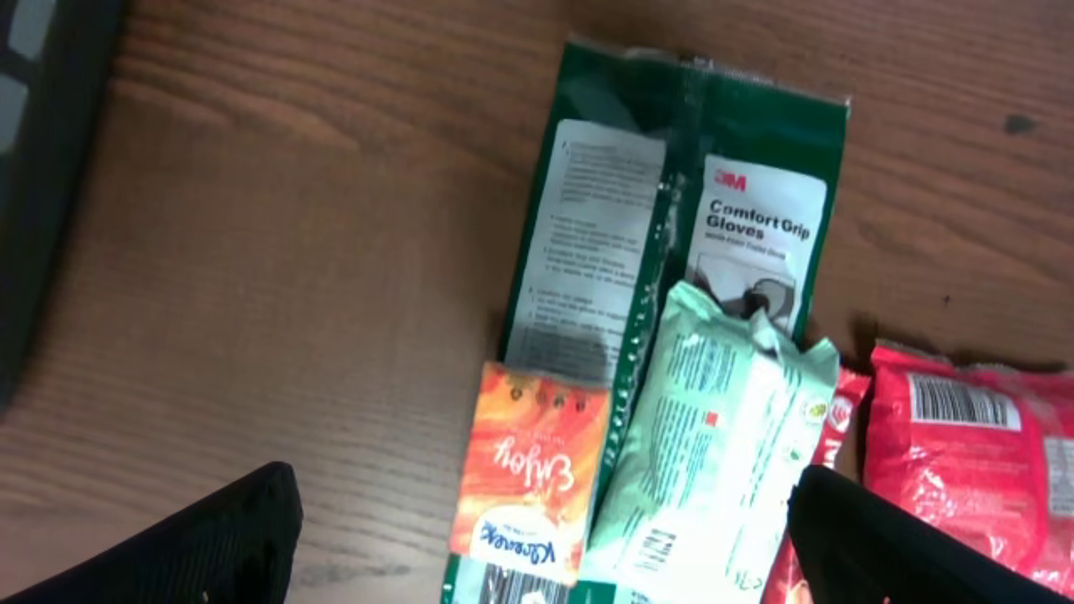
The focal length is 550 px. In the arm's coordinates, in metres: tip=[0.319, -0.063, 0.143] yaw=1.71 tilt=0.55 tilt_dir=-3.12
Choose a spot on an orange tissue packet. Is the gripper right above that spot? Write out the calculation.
Orange tissue packet: pixel (539, 430)
Where the gripper would land: (516, 420)
Gap right in the picture ~ 0.009 m
Gap up in the picture ~ -0.003 m
Picture right, in the arm's axes = (cos(yaw), sin(yaw)) = (cos(1.71), sin(1.71)) = (-0.139, 0.990)
Picture up, in the arm's axes = (-sin(yaw), cos(yaw)) = (-0.990, -0.139)
Move = gap right * picture right + gap up * picture up = 0.009 * (-0.139, 0.990) + (-0.003) * (-0.990, -0.139) = (0.002, 0.009) m
New position = tip + move = (0.319, -0.063) + (0.002, 0.009) = (0.321, -0.054) m
Length of the move = sqrt(0.002**2 + 0.009**2) = 0.009 m
Lined up (within 0.02 m)? 0.009 < 0.02, so yes
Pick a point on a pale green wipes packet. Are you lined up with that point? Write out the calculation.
Pale green wipes packet: pixel (735, 393)
Where the gripper would land: (516, 420)
Gap right in the picture ~ 0.085 m
Gap up in the picture ~ 0.010 m
Picture right, in the arm's axes = (cos(yaw), sin(yaw)) = (cos(1.71), sin(1.71)) = (-0.139, 0.990)
Picture up, in the arm's axes = (-sin(yaw), cos(yaw)) = (-0.990, -0.139)
Move = gap right * picture right + gap up * picture up = 0.085 * (-0.139, 0.990) + 0.010 * (-0.990, -0.139) = (-0.022, 0.083) m
New position = tip + move = (0.319, -0.063) + (-0.022, 0.083) = (0.297, 0.020) m
Length of the move = sqrt((-0.022)**2 + 0.083**2) = 0.086 m
Lined up (within 0.02 m)? 0.086 >= 0.02, so no
